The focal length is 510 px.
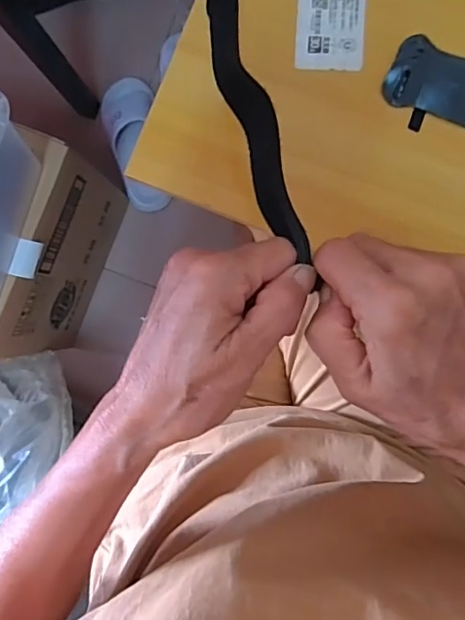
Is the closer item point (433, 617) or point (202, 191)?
point (433, 617)

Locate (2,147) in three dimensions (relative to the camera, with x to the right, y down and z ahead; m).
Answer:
(-0.214, -0.151, 0.471)

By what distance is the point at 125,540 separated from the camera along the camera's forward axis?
1.218 feet

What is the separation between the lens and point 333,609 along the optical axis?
0.776 feet

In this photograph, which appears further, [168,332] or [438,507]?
[438,507]

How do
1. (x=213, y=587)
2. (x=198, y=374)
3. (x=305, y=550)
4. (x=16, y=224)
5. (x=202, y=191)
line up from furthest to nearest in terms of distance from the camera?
(x=16, y=224) > (x=202, y=191) > (x=305, y=550) > (x=213, y=587) > (x=198, y=374)

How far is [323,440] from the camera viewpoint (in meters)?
0.370

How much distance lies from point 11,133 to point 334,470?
41.6 cm

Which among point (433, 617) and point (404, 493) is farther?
point (404, 493)

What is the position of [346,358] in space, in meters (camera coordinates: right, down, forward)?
(0.048, 0.020, 0.217)

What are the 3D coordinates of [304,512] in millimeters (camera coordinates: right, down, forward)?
(40, 113, 293)

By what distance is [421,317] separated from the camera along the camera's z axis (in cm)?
20.0

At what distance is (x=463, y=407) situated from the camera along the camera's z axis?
210mm

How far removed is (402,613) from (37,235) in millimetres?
535

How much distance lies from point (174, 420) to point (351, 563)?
129 millimetres

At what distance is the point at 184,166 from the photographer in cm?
37.2

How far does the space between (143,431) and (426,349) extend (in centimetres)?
12.1

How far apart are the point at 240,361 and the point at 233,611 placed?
0.356 feet

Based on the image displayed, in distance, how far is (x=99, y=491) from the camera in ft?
0.787

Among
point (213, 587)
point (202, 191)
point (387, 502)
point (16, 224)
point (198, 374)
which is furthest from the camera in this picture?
point (16, 224)

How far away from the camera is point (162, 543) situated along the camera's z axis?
0.332m

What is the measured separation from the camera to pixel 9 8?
568 millimetres

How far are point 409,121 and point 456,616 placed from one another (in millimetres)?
304
